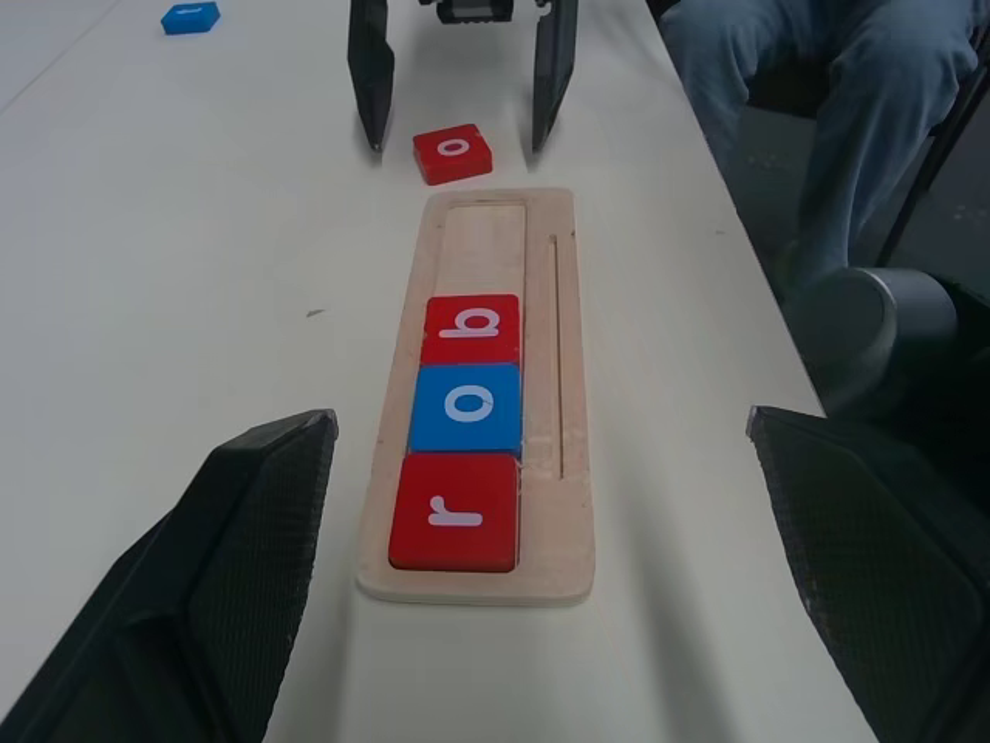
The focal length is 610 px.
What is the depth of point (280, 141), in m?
0.296
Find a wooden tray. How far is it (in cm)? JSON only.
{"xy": [486, 240], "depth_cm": 23.0}
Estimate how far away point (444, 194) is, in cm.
24.9
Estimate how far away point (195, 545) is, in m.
0.063
